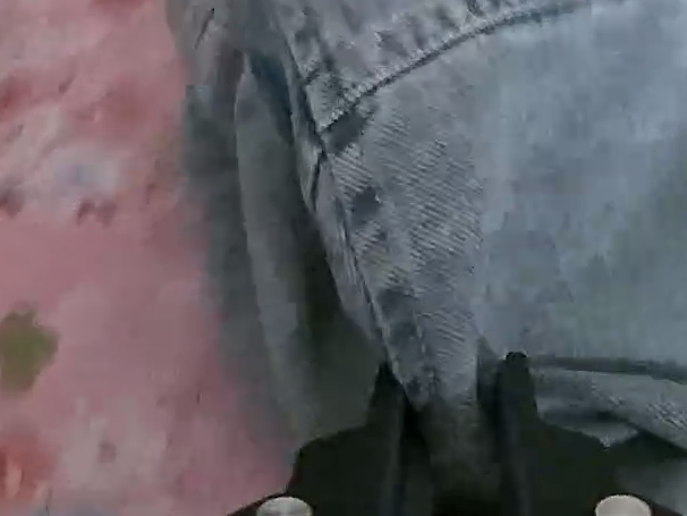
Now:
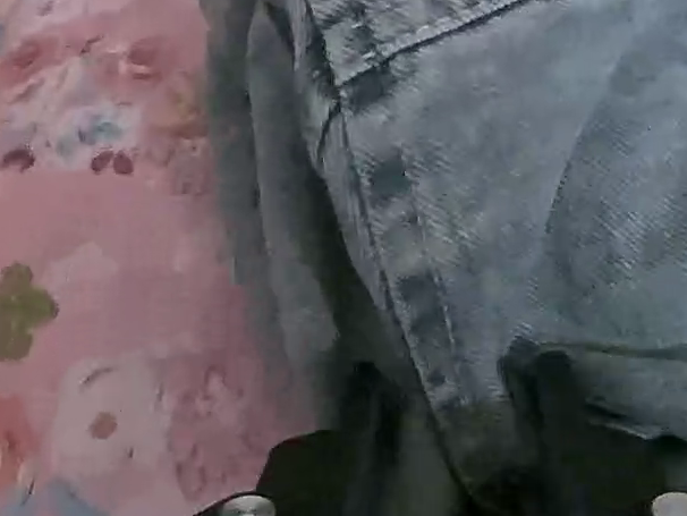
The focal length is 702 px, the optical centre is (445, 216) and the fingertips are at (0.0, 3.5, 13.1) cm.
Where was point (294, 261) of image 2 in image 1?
[280, 293]
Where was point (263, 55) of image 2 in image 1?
[249, 111]
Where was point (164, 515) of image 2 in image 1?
out of view
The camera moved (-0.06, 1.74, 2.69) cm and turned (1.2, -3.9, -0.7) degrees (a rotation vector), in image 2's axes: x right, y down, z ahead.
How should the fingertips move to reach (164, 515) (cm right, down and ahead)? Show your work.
In image 1: out of view, so can't triangulate
Depth ≈ 13.8 cm
Right of the camera ≈ -6.3 cm
Down from the camera ≈ 6.7 cm
From the fingertips = (right, down, depth) − fingertips = (-6.3, 6.7, 13.8) − (0.0, 3.5, 13.1) = (-6.3, 3.2, 0.7) cm
Would closing now pinch that exact spot? no
